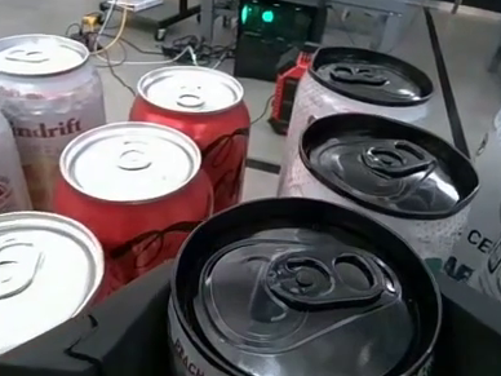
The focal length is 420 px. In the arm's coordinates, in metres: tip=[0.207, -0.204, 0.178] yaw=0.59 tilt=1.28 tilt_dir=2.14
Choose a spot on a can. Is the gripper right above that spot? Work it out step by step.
Can: pixel (305, 312)
Spot straight below the gripper: (295, 278)
Offset right in the image ≈ -0.001 m
Offset up in the image ≈ -0.020 m
Image right, in the arm's axes = (cos(yaw), sin(yaw)) = (cos(0.59), sin(0.59)) = (0.831, 0.556)
Image up, in the arm's axes = (-sin(yaw), cos(yaw)) = (-0.556, 0.831)
Move = offset right × image right + offset up × image up = -0.001 × (0.831, 0.556) + (-0.020) × (-0.556, 0.831) = (0.010, -0.017) m
Goal = tip + move = (0.207, -0.204) + (0.010, -0.017) = (0.217, -0.221) m
Length of the move = √(0.010² + (-0.017)²) = 0.01972 m
Lined up (within 0.02 m)? 0.01972 < 0.02, so yes
